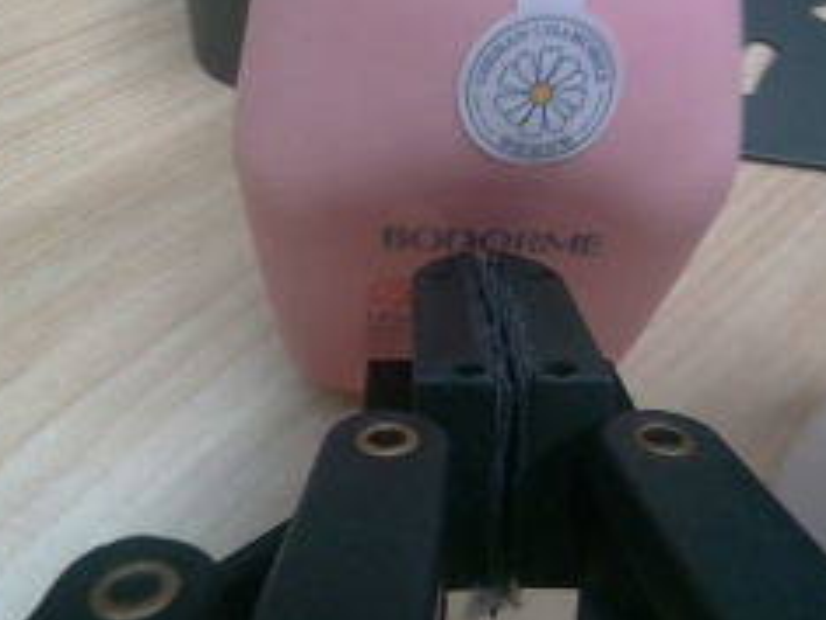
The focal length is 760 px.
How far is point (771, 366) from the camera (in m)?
0.163
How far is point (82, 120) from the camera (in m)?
0.192
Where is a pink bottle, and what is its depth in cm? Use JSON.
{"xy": [488, 75], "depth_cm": 9.6}
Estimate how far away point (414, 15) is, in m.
0.094
